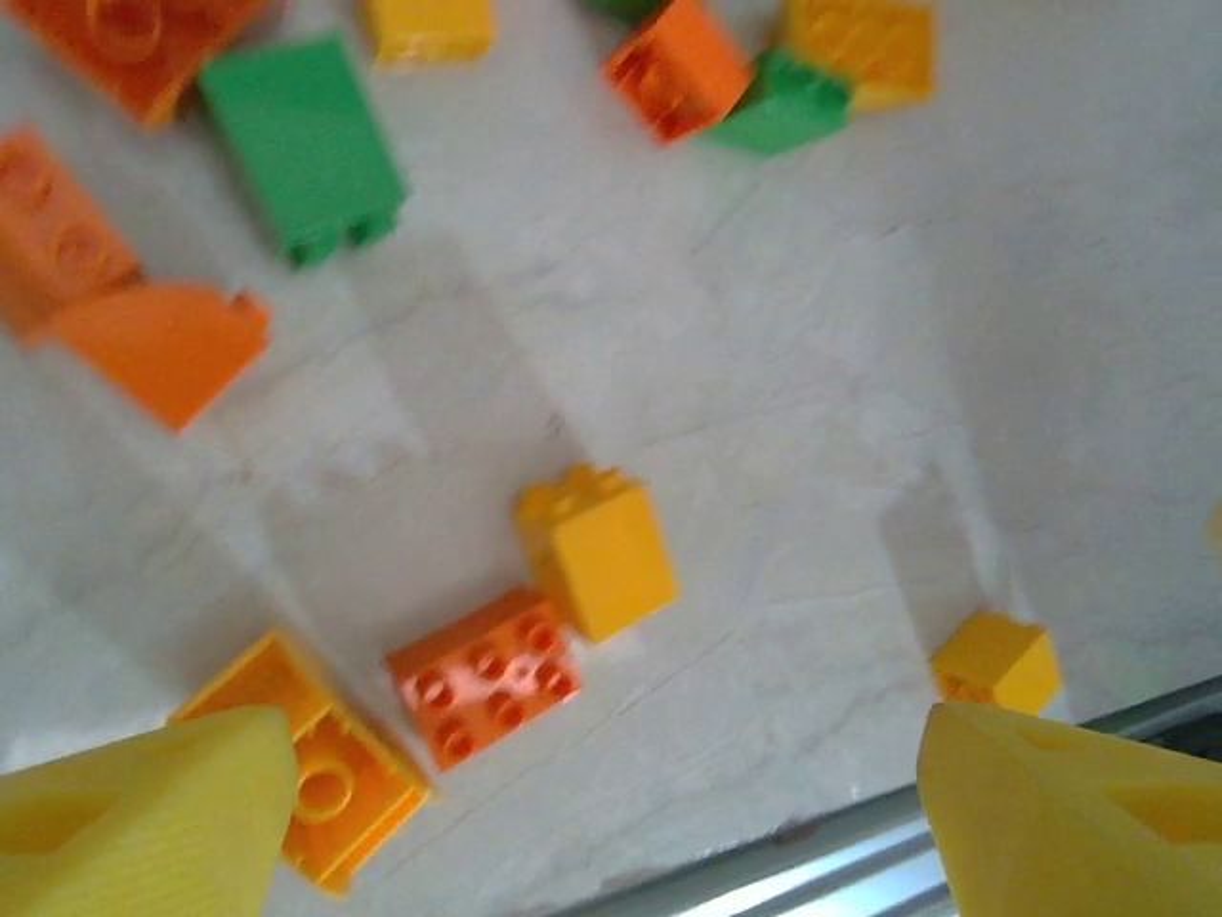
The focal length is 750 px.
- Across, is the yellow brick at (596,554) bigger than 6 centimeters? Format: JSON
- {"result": false}
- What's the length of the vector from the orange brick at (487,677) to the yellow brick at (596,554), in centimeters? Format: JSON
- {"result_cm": 4.5}
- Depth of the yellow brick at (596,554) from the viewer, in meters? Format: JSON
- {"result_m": 0.209}
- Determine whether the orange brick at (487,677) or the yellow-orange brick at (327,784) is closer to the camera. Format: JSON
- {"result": "yellow-orange brick"}
